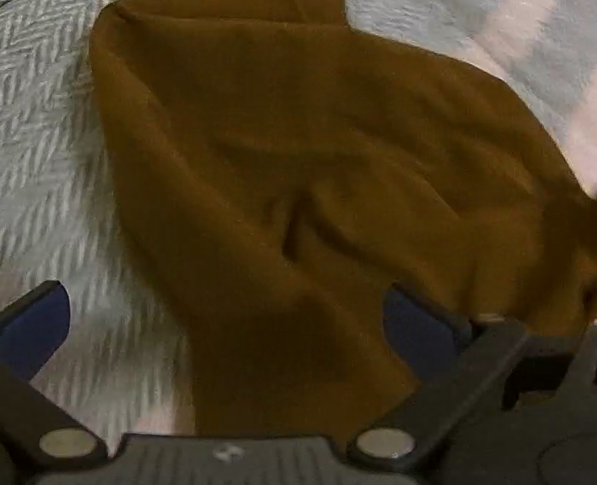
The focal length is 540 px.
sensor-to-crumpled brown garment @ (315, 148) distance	28.9 centimetres.
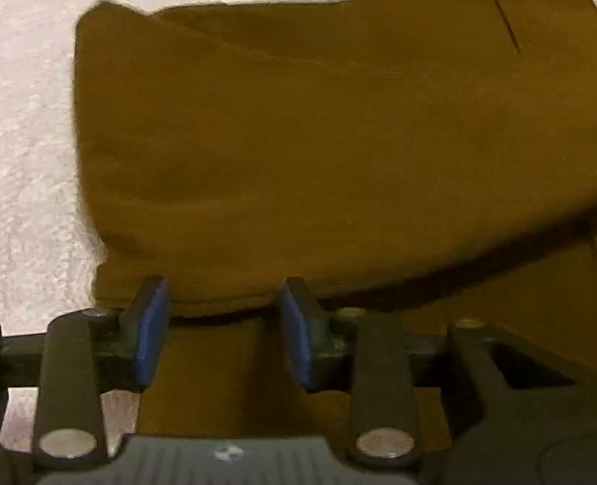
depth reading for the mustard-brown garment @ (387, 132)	22.8 centimetres.
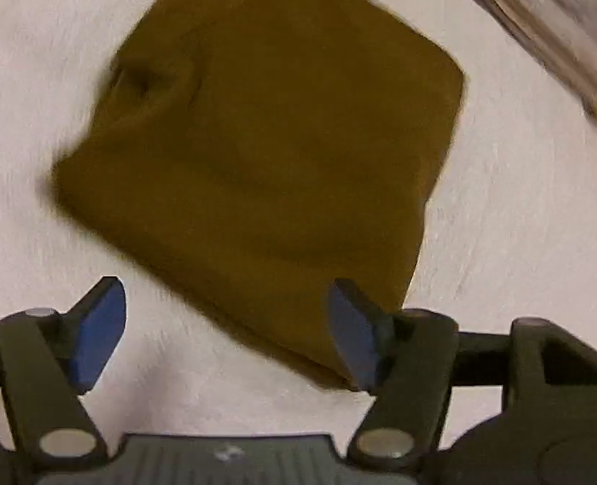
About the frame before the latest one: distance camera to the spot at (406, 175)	21.8 centimetres.
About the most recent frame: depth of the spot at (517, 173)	41.2 centimetres.
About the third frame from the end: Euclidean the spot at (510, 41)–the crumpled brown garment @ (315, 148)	21.7 centimetres.
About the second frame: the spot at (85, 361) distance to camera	8.8 centimetres.
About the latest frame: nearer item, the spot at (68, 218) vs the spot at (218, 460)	The spot at (218, 460).
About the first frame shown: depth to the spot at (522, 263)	28.9 centimetres.
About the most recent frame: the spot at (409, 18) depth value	42.4 centimetres.
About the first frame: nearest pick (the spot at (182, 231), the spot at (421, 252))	The spot at (182, 231).
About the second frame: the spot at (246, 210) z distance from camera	19.7 centimetres.
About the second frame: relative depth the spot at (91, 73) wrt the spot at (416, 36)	-7.6 centimetres.
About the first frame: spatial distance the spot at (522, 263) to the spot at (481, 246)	2.8 centimetres.
